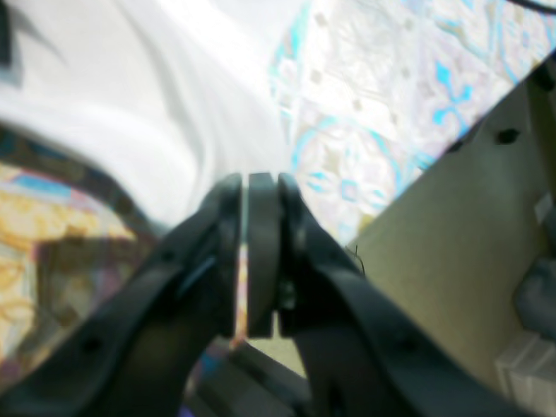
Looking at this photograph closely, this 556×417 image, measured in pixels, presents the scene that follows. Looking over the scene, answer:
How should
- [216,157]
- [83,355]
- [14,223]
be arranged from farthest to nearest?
[216,157] → [14,223] → [83,355]

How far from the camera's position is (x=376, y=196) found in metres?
0.26

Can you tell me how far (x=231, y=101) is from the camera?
0.658ft

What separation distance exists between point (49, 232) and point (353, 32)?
0.21 meters

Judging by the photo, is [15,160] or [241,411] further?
[241,411]

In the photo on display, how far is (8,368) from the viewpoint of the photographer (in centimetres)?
14.0

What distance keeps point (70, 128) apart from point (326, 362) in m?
0.14

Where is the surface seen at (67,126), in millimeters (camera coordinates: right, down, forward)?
(-88, -34, 157)

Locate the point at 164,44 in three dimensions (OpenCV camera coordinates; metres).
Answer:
(-0.054, -0.077, 0.181)

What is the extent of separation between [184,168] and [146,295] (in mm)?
120

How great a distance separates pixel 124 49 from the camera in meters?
0.17

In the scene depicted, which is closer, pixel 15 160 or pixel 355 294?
pixel 355 294

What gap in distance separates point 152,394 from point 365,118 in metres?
0.22

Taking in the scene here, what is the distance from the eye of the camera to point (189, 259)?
0.272 feet

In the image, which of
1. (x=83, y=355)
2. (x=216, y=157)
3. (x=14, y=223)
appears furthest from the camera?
(x=216, y=157)

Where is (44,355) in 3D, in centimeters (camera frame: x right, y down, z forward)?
(-9.4, 5.9, 14.7)

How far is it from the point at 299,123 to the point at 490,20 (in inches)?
8.70

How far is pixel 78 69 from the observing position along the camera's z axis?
0.16m

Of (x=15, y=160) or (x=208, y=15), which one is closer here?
(x=15, y=160)

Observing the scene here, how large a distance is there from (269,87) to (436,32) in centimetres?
15.8

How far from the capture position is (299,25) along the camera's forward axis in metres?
0.23

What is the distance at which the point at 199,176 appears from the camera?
7.41 inches

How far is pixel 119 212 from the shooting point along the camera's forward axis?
0.548ft
